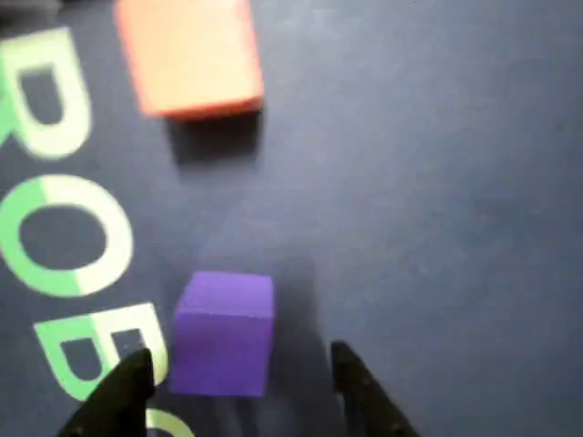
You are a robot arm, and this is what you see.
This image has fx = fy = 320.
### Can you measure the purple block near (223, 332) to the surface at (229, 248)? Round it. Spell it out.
one inch

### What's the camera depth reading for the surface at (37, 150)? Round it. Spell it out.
four inches

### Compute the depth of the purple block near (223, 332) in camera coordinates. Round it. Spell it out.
three inches

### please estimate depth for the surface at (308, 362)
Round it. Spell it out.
five inches

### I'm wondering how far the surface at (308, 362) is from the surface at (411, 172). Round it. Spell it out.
three inches

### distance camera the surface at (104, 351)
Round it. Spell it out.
five inches

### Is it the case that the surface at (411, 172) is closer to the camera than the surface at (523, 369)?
yep

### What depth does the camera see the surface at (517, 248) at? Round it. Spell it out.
four inches

